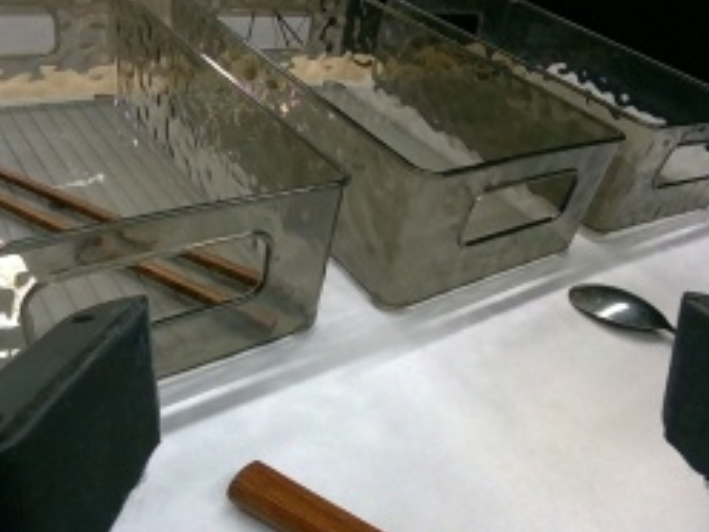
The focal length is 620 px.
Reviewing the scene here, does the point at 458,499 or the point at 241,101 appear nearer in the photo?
the point at 458,499

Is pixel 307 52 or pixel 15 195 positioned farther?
pixel 307 52

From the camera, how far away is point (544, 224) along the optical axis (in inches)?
13.21

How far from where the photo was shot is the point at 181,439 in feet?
0.721

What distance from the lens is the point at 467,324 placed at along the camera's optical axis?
0.302 m

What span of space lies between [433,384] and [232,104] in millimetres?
159

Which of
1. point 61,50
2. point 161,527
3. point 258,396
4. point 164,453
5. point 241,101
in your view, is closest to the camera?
point 161,527

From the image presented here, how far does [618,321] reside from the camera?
32.4 cm

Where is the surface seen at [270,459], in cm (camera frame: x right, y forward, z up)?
(-3.0, 22.0, -6.9)

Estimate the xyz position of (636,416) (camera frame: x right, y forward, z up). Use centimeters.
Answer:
(12.5, 27.2, -6.7)

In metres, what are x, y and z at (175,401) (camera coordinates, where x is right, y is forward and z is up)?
(-0.067, 0.232, -0.051)

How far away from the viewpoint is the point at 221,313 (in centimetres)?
23.4

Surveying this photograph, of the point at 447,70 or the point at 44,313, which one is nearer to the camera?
the point at 44,313

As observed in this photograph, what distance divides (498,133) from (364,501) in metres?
0.281

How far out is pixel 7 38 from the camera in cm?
37.3

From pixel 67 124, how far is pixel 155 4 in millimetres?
102

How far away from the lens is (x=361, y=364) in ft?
0.876

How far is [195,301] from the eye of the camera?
10.89 inches

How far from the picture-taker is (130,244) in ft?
0.631

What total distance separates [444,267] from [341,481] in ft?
0.400

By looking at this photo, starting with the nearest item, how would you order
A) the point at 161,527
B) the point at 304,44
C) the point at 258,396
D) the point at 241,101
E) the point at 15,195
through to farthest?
1. the point at 161,527
2. the point at 258,396
3. the point at 241,101
4. the point at 15,195
5. the point at 304,44

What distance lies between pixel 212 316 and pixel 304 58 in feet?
1.096

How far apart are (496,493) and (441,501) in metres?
0.022
